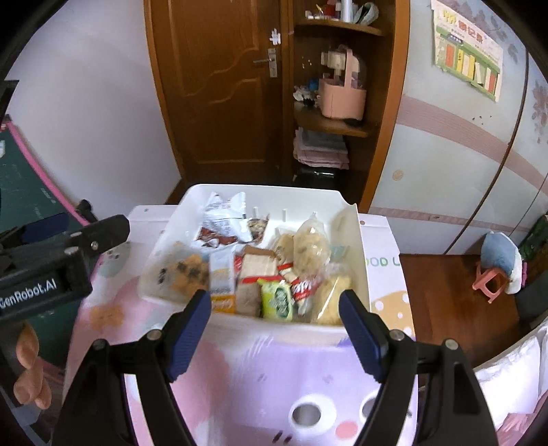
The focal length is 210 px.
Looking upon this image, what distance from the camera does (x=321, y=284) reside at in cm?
28.6

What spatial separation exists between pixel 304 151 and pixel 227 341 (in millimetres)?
968

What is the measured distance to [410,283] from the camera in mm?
1048

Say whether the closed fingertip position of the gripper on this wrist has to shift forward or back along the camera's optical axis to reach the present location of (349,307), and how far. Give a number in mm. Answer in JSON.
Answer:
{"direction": "back", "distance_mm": 31}

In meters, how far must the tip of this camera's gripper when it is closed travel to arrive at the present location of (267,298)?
0.152

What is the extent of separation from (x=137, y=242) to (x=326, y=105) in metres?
0.820

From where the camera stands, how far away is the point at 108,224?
3.80 inches

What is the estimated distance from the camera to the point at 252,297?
294 mm

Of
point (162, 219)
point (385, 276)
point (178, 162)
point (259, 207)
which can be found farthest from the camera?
point (178, 162)

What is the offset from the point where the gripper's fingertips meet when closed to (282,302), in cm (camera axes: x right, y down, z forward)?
(1.0, 5.3, 14.7)

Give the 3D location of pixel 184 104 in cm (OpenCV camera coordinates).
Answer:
(-61.6, -90.3, 113.6)

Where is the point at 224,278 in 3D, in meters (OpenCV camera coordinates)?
(-0.074, 0.062, 0.301)

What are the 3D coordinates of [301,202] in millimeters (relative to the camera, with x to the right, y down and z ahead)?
(51, -64, 392)

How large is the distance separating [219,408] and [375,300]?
0.304m

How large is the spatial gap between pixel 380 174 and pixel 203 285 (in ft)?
2.502

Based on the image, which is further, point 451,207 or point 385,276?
point 451,207

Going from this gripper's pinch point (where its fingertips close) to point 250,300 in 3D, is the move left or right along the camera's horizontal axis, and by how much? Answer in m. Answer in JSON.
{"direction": "left", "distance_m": 0.036}

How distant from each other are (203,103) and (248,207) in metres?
1.173

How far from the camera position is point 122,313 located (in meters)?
0.305

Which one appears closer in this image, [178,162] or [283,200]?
[283,200]

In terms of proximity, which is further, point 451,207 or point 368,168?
point 451,207

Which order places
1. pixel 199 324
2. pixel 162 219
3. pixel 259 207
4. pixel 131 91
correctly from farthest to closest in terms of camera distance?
1. pixel 131 91
2. pixel 162 219
3. pixel 259 207
4. pixel 199 324

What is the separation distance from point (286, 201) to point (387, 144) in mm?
530

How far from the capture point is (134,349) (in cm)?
6.6

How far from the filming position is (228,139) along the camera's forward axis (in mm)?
1350

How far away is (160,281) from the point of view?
0.884 ft

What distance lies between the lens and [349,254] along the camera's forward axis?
13.11 inches
